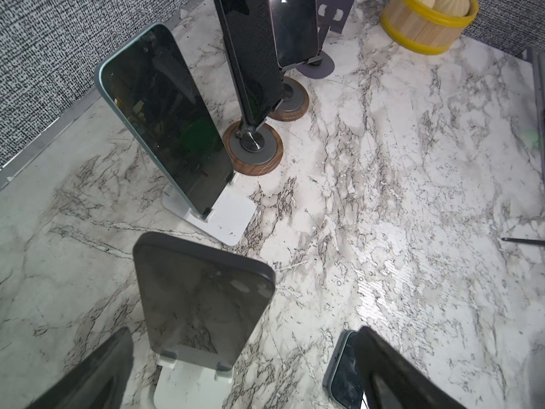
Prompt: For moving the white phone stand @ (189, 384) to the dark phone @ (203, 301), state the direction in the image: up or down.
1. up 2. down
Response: 1.

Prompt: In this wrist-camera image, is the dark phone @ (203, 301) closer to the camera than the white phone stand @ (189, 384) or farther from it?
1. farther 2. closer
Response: 2.

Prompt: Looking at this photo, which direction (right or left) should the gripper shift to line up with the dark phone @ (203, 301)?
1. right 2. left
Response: 2.

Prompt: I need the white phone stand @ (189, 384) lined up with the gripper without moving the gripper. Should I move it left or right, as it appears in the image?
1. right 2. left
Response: 1.

